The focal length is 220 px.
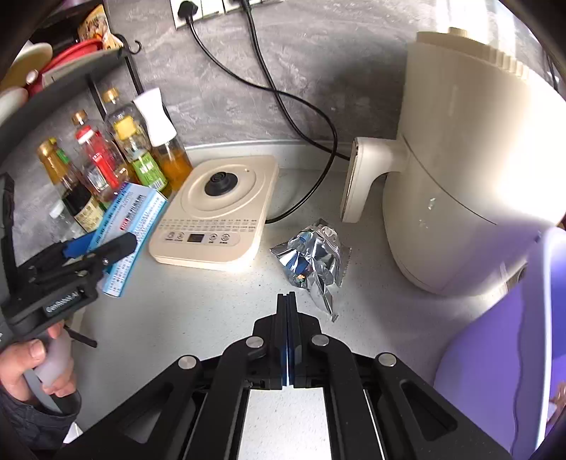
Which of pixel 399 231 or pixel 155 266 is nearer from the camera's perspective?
pixel 399 231

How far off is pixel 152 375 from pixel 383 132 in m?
0.47

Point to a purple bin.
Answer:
(495, 354)

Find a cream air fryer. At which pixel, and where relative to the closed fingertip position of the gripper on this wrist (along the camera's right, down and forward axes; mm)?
[460,159], offset (119, -93, -27)

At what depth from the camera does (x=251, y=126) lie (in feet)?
1.10

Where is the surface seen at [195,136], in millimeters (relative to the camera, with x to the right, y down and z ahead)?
(-174, -211, 370)

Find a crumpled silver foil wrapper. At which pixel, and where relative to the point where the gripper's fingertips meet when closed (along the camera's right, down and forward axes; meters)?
[313, 264], offset (0.031, -0.014, 0.095)

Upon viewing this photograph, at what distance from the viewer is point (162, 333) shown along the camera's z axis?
221mm

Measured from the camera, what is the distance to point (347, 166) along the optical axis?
1.128 feet

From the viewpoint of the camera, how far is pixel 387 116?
0.27 metres

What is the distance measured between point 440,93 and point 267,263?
25.1cm

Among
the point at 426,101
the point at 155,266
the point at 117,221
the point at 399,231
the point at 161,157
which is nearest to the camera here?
the point at 426,101

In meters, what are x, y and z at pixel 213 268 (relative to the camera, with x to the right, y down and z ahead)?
(-0.082, 0.030, 0.248)

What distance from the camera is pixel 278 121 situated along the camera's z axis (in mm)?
320

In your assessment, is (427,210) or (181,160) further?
(181,160)

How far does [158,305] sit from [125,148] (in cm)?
27.0

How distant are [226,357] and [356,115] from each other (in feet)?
1.13

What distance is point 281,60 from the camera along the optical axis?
0.23 metres

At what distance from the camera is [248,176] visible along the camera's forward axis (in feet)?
1.09

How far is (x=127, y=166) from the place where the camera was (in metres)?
0.30
